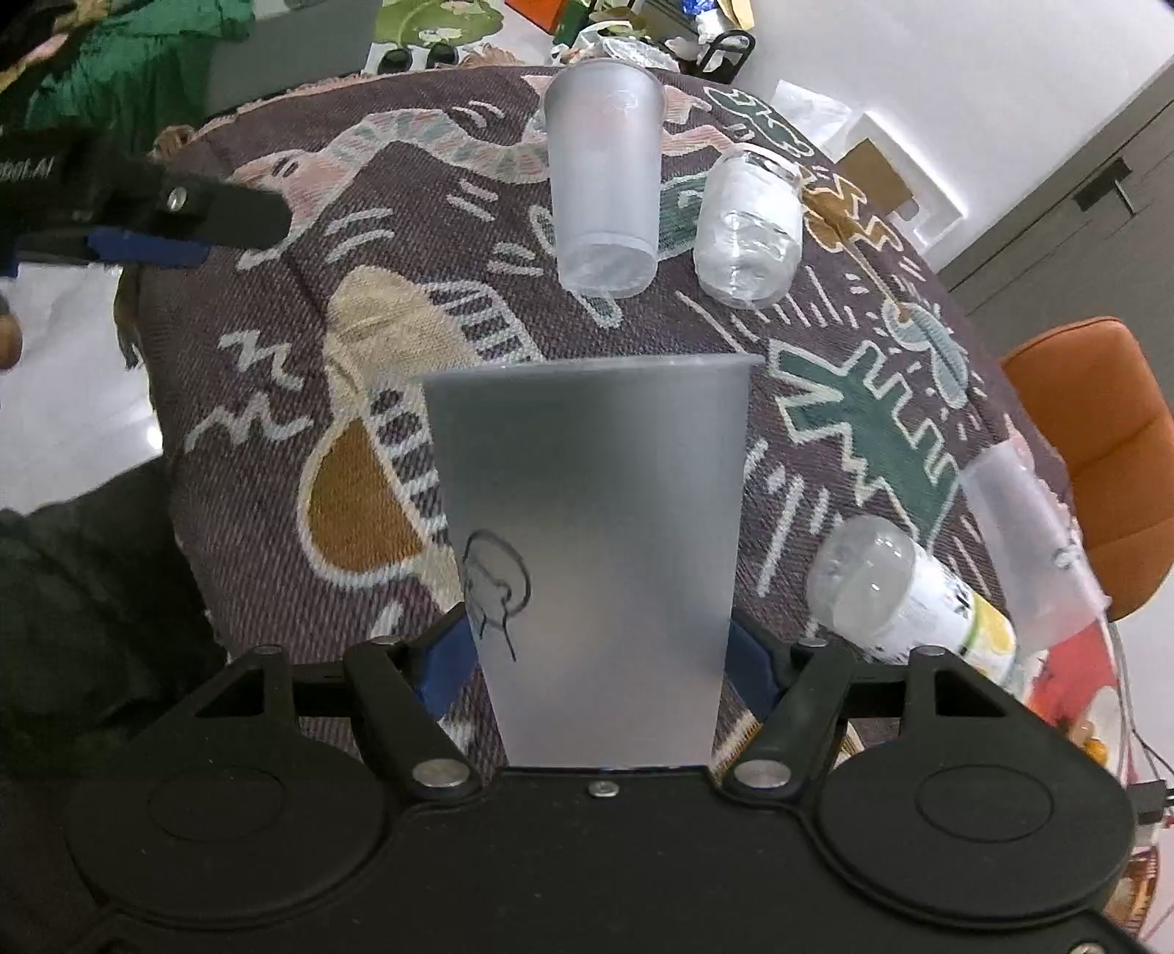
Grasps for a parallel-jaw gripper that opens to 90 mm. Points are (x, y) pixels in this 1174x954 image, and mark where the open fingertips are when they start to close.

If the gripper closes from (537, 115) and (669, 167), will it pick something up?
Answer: Yes

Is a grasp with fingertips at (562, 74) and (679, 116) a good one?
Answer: No

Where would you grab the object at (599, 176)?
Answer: [[537, 142], [671, 187]]

